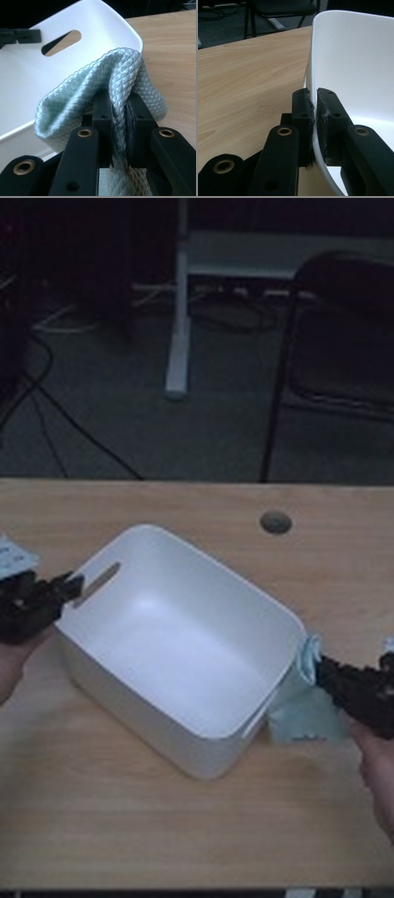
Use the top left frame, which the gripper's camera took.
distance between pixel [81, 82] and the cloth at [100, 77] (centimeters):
1.1
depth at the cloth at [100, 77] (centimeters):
10.1
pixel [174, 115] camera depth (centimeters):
24.4
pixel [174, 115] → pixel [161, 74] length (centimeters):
9.4
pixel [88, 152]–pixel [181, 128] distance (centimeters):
19.9
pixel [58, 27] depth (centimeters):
32.1
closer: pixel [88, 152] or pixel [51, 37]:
pixel [88, 152]
